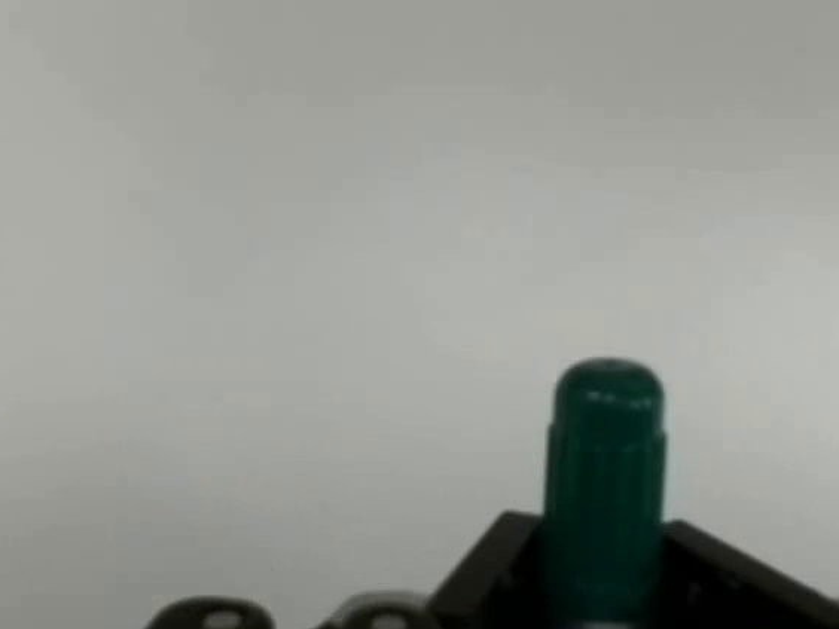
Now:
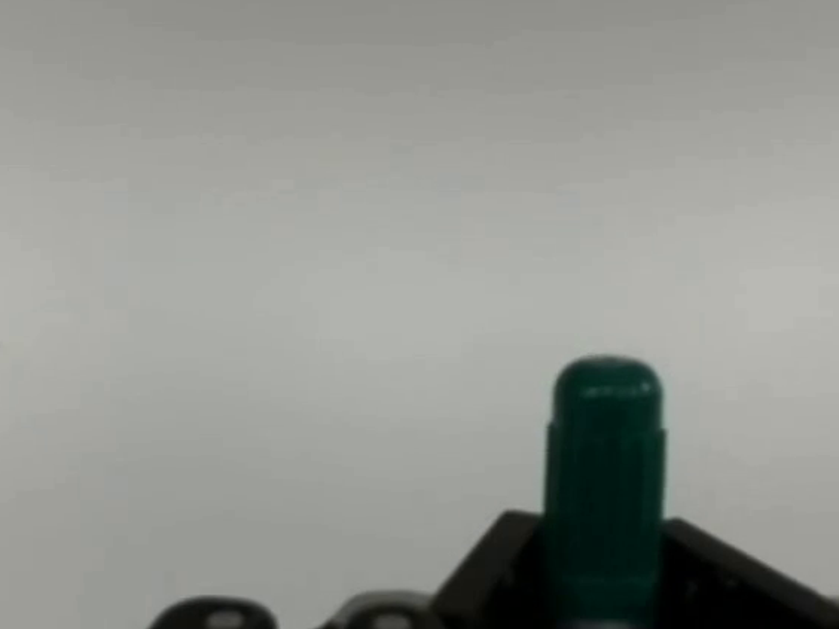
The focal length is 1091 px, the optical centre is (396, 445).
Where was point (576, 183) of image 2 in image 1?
[475, 350]
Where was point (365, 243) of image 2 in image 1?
[255, 339]
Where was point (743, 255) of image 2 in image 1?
hidden
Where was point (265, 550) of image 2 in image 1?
[72, 599]
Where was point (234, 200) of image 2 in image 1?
[146, 251]
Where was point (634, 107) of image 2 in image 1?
[560, 291]
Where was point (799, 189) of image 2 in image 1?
[687, 432]
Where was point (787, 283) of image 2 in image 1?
hidden
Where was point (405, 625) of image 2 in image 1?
on the gripper
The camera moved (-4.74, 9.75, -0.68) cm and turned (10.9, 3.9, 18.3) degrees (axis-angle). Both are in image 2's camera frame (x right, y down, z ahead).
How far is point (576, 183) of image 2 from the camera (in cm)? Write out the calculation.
In image 1: (475, 350)
Lens distortion: small
Corrected for the turn = (475, 350) rotated by (-10.9, -3.9, -18.3) degrees = (401, 547)
Disparity in y = 547 − 183 = 364 px
Pixels from centre = 547 − 445 = 102 px
Depth = (focal length × move down − pixels from centre × move ahead) ÷ disparity = (1091 × 9.75 − 102 × (-0.68)) ÷ 364 = (10637.25 − (-69.36)) ÷ 364 = 10706.61 ÷ 364 = 29.4 cm
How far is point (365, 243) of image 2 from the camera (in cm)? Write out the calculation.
In image 1: (255, 339)
Lens distortion: small
Corrected for the turn = (255, 339) rotated by (-10.9, -3.9, -18.3) degrees = (186, 606)
Disparity in y = 606 − 243 = 363 px
Pixels from centre = 606 − 445 = 161 px
Depth = (focal length × move down − pixels from centre × move ahead) ÷ disparity = (1091 × 9.75 − 161 × (-0.68)) ÷ 363 = (10637.25 − (-109.48)) ÷ 363 = 10746.73 ÷ 363 = 29.6 cm
